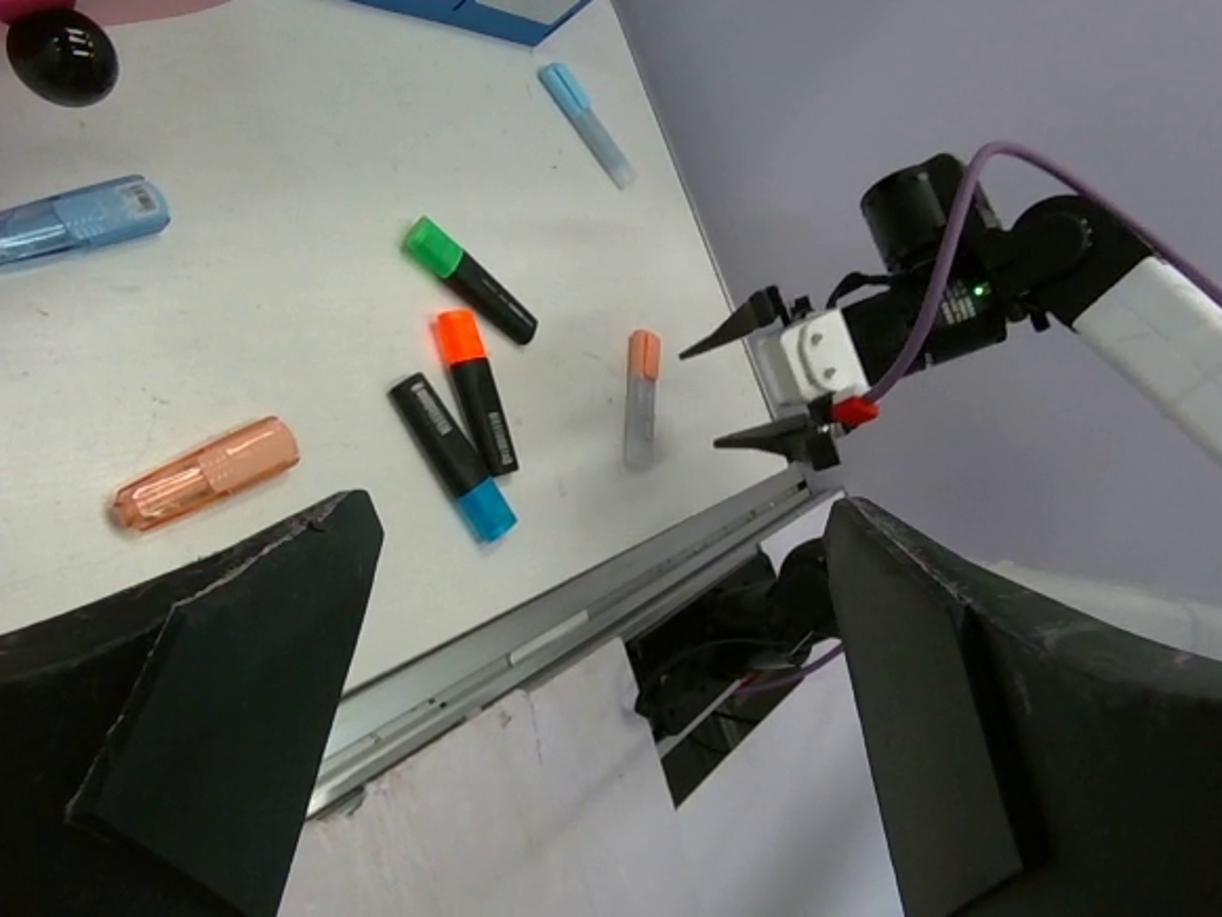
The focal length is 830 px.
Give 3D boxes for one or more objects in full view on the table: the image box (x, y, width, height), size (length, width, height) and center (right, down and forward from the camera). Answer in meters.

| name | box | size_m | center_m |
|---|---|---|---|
| black highlighter blue cap | [456, 480, 61, 63] | [0.032, 0.020, 0.016] | [-0.074, 0.032, 0.488] |
| black highlighter green cap | [402, 217, 136, 128] | [0.102, 0.020, 0.017] | [-0.090, -0.110, 0.530] |

